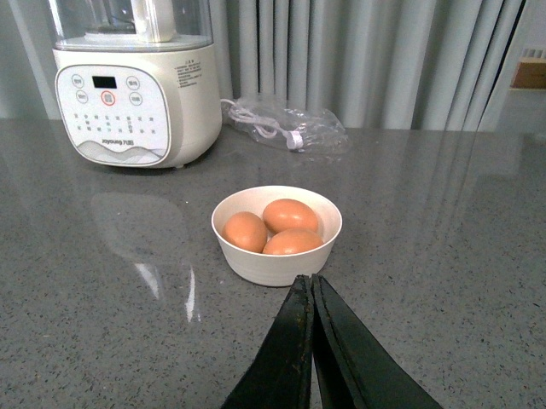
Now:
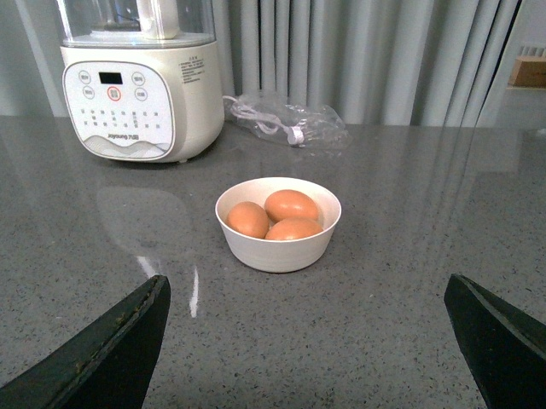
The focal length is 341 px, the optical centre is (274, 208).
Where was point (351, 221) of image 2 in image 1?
[351, 231]
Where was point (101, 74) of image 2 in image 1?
[94, 78]
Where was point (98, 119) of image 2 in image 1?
[92, 124]
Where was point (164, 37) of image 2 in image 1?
[159, 40]
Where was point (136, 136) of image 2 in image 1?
[131, 142]
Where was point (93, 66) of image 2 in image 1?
[86, 70]
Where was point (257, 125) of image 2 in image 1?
[255, 129]
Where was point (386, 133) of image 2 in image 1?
[386, 137]
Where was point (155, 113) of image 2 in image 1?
[151, 118]
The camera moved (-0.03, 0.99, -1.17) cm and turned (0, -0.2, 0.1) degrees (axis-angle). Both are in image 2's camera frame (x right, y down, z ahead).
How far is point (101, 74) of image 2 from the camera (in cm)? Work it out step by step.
Match in image 1: (94, 78)
Lens distortion: small
Without the rotation = (94, 78) rotated by (0, 0.2, -0.1) degrees = (95, 79)
Parallax in x = 95 − 101 = -6 px, too small to triangulate
Depth ≈ 43.0 cm
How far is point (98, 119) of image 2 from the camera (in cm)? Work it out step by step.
Match in image 1: (92, 124)
Lens distortion: small
Without the rotation = (92, 124) rotated by (0, 0.2, -0.1) degrees = (93, 124)
Parallax in x = 93 − 98 = -5 px, too small to triangulate
Depth ≈ 46.0 cm
